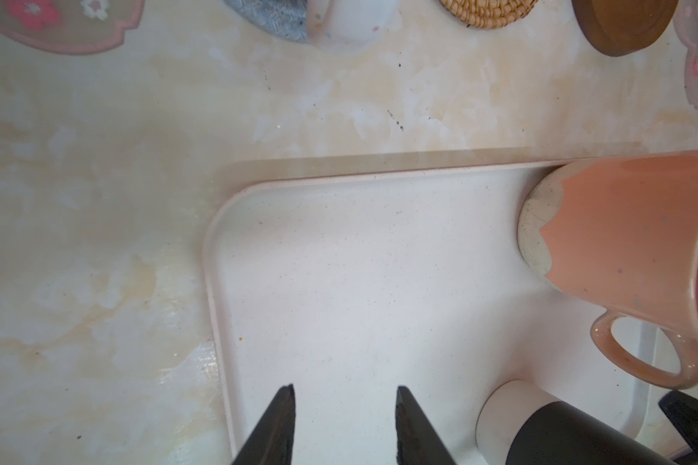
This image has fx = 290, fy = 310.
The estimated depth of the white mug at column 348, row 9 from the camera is 7.3 centimeters.
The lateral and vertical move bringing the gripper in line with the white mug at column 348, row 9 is 0.1 centimeters to the right and 10.3 centimeters up.
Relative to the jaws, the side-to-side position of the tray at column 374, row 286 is 1.8 centimeters to the right.
